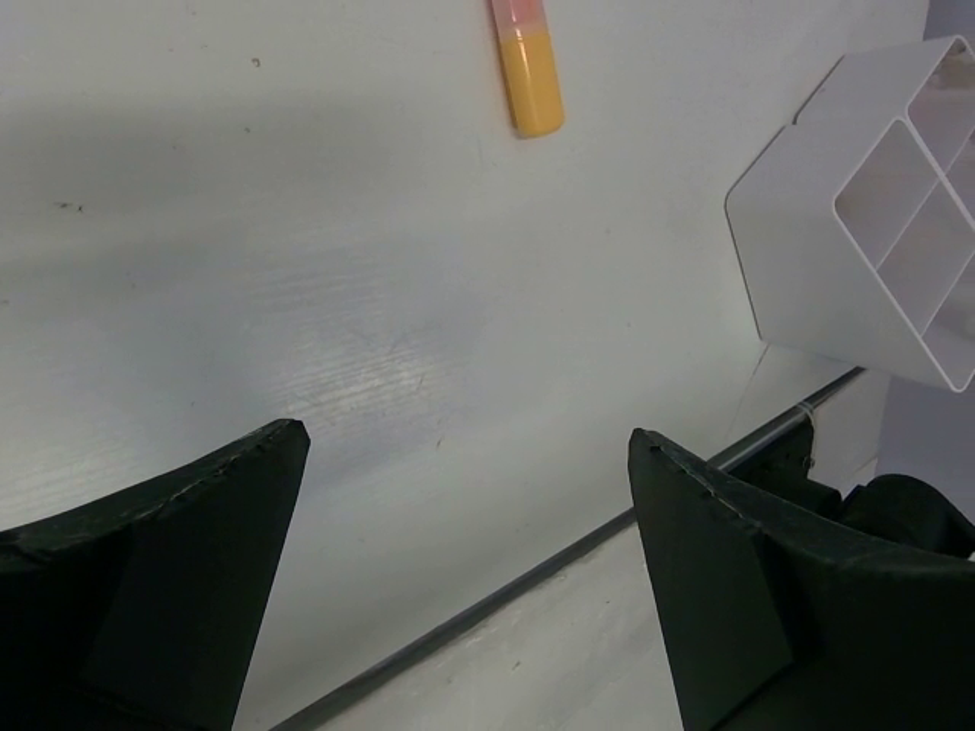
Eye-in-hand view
The gripper needs to line up with the white divided tray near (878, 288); what side-to-side move does that take? Measure in inches. Round it. Reply in plain English. Answer: Relative to the jaws, the side-to-side position of the white divided tray is 9 inches to the right.
How far ahead of your fingertips is the white divided tray, counting only the way the gripper faces? Measure in inches. Round it. Reply in plain English. Answer: The along-axis distance from the fingertips to the white divided tray works out to 7 inches.
